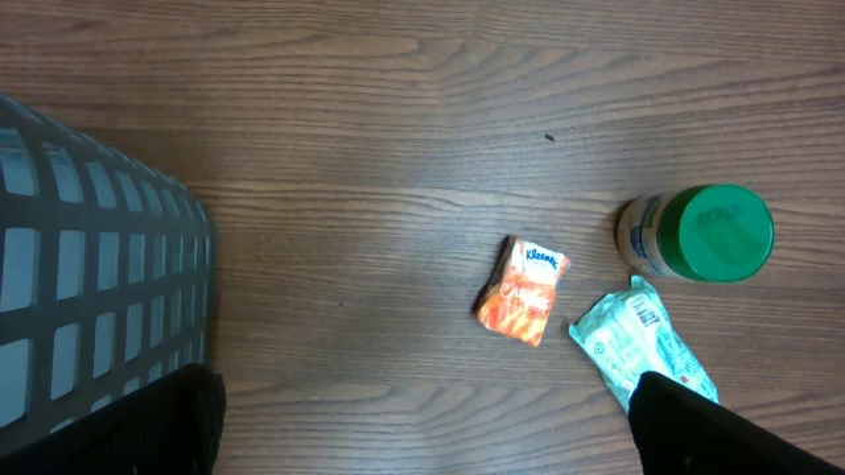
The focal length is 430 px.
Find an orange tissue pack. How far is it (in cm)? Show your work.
Pixel: (520, 290)
Endpoints: (505, 334), (538, 246)
Size in pixels = sqrt((538 - 505)**2 + (334 - 246)**2) = 94 px
Real size ~ 7.2 cm
Distance from the camera = focal length * real size / size in pixels = 430 * 7.2 / 94 = 32.9 cm
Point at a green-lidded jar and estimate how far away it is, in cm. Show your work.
Pixel: (696, 231)
Endpoints: (695, 188), (695, 280)
Size in pixels = 280 - 188 = 92 px
Real size ~ 6.1 cm
Distance from the camera = focal length * real size / size in pixels = 430 * 6.1 / 92 = 28.5 cm
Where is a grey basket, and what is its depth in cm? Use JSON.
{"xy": [110, 238], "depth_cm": 19.3}
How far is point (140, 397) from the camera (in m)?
0.074
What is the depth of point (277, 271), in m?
0.349
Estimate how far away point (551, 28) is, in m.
0.356
